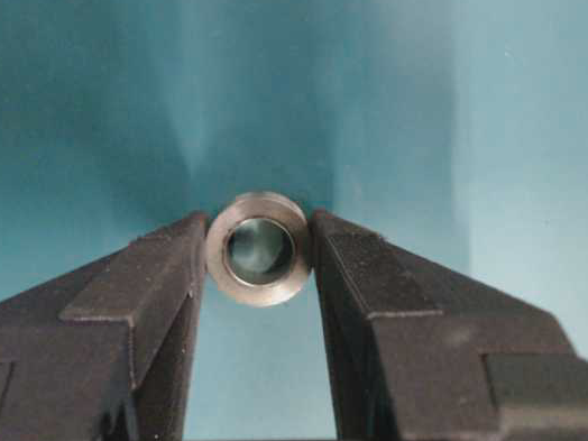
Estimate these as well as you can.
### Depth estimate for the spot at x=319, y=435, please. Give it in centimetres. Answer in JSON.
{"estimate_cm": 17.1}

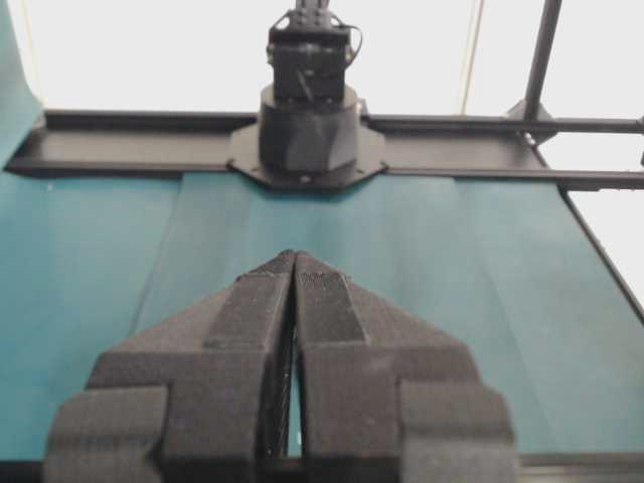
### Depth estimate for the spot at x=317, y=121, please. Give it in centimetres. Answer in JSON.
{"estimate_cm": 63.4}

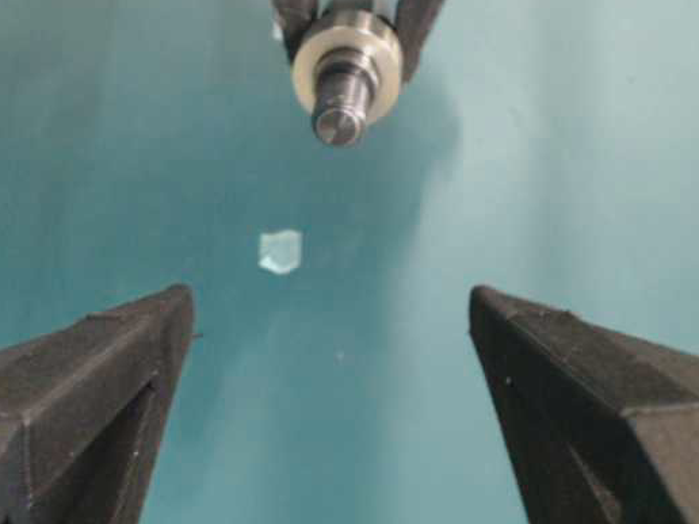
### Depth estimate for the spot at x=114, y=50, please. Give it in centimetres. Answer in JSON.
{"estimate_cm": 22.7}

